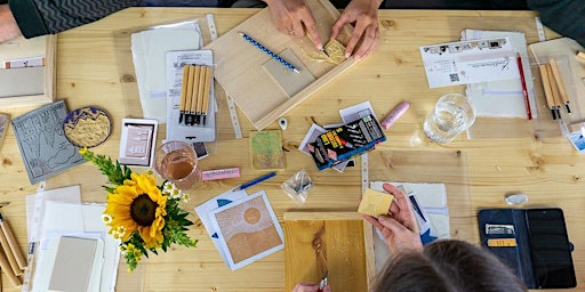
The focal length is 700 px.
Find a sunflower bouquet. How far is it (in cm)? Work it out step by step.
Location: (141, 210)
Edge pixels: (86, 148), (169, 245)
Span in pixels = sqrt((169 - 86)^2 + (245 - 148)^2) = 128 px
True span: about 25.0 cm
Distance from the camera = focal length * true span / span in pixels = 700 * 25.0 / 128 = 136.7 cm
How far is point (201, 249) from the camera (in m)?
1.57
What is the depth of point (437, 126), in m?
1.65
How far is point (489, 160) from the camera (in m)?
1.65
